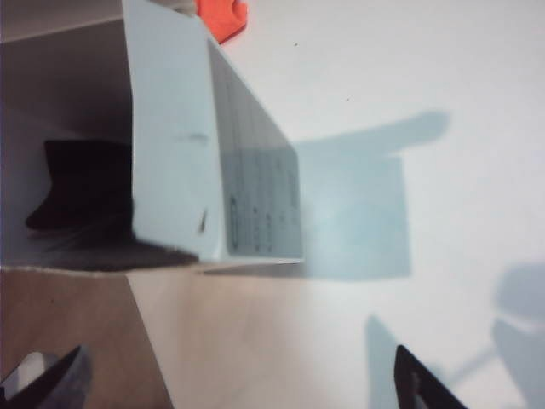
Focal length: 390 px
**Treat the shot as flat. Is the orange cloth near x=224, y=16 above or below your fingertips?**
above

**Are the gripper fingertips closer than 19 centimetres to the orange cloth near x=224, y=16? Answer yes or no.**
no

